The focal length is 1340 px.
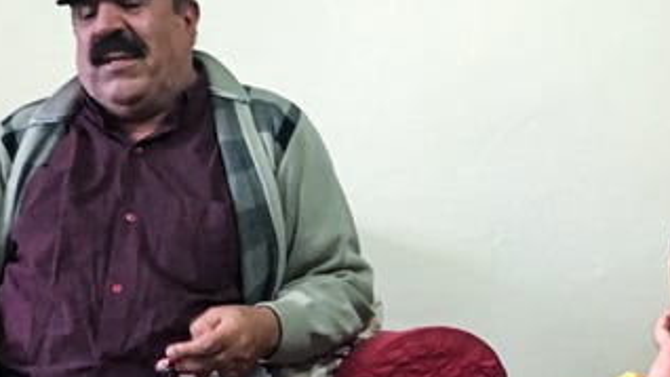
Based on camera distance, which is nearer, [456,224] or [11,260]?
[11,260]

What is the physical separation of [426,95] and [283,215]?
660mm

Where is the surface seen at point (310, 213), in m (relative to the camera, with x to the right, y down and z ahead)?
(-0.04, 0.04, 2.12)

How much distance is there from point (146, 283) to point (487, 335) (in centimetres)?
91

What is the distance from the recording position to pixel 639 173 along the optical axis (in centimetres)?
268

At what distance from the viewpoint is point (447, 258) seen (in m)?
2.65

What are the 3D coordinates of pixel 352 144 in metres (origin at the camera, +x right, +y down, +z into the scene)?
(0.04, -0.09, 2.64)

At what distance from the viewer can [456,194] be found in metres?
2.66

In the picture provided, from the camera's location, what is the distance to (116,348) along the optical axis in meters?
1.92

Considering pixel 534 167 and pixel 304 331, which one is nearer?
pixel 304 331

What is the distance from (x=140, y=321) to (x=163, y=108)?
377mm

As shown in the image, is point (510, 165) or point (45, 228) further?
point (510, 165)

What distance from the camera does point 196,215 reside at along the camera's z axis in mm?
2030

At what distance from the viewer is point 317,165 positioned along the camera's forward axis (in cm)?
215

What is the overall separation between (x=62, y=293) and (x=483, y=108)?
103 cm

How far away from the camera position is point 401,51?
105 inches

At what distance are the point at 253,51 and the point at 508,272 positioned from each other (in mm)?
664

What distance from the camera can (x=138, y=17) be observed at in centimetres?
213

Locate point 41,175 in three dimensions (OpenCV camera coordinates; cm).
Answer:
(-45, -2, 209)

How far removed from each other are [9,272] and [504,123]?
3.50 ft

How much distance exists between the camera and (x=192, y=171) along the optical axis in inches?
81.7
